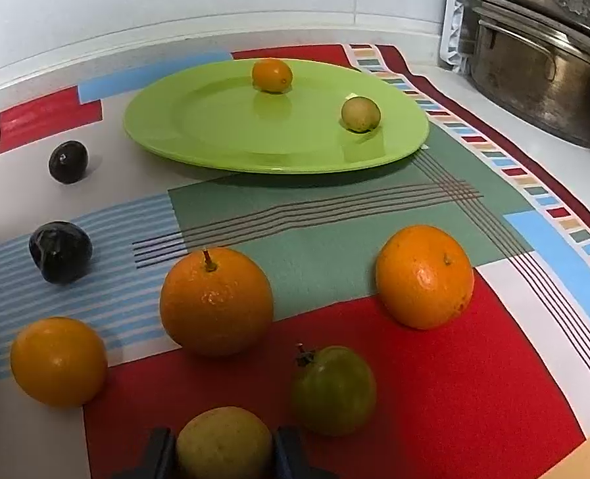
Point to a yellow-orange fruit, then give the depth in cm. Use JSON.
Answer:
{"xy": [58, 362], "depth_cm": 10.8}

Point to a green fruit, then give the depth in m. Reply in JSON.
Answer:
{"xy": [332, 390], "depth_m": 0.113}

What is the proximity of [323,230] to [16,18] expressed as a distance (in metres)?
0.363

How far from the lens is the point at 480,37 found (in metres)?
0.397

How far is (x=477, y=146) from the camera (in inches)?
12.06

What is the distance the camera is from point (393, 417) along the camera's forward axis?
130mm

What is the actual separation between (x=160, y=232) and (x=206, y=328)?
0.087 metres

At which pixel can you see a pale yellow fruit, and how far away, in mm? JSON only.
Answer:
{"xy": [223, 456], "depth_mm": 94}

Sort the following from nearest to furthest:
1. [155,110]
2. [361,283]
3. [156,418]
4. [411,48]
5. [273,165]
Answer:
[156,418]
[361,283]
[273,165]
[155,110]
[411,48]

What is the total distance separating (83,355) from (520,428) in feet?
0.534

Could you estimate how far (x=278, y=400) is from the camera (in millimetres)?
132

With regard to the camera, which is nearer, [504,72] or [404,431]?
[404,431]

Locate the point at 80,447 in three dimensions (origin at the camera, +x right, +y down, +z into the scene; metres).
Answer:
(-0.072, 0.069, 0.110)

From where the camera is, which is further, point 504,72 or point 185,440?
point 504,72

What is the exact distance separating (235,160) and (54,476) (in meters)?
0.176

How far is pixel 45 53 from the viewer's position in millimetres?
325

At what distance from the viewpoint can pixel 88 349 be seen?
0.115 m

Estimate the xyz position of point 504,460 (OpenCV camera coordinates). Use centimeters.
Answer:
(8.1, 7.4, 11.8)

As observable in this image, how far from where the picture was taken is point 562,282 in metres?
0.194

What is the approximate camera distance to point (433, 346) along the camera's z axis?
6.08 inches
